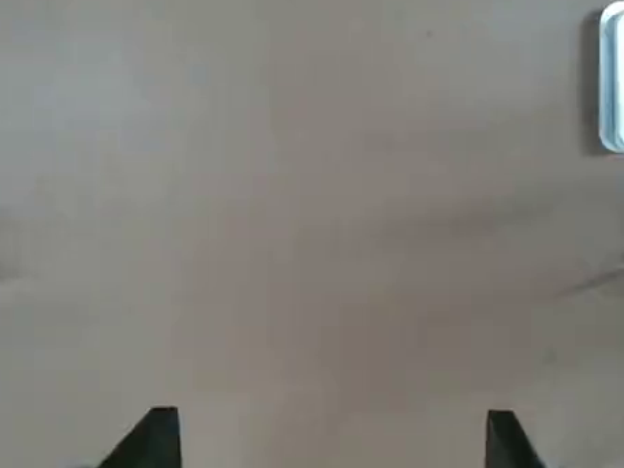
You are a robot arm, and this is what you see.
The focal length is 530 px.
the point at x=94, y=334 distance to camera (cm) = 59.2
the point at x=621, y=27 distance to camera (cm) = 48.9
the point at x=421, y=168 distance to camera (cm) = 55.3
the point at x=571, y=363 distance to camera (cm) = 61.2
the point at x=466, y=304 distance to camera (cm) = 59.1
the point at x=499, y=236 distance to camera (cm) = 57.2
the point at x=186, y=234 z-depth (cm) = 56.7
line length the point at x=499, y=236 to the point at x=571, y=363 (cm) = 19.3
